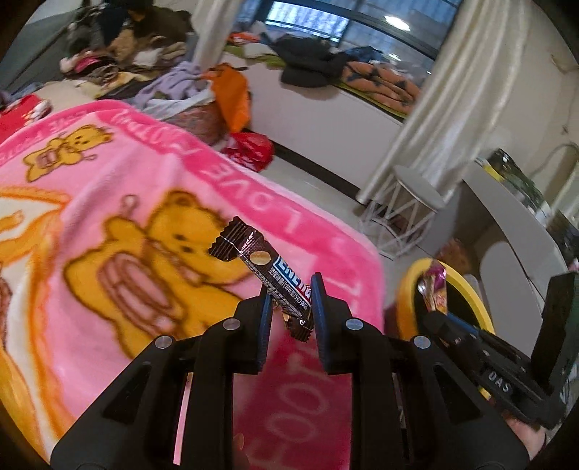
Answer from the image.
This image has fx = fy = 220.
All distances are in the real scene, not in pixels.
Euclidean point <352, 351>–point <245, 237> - 6.4 centimetres
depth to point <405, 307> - 23.9 centimetres
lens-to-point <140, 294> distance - 15.9 centimetres
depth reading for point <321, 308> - 8.7 centimetres
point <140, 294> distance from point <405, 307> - 29.0 centimetres
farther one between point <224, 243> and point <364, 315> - point <364, 315>
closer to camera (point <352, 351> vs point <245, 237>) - point <352, 351>
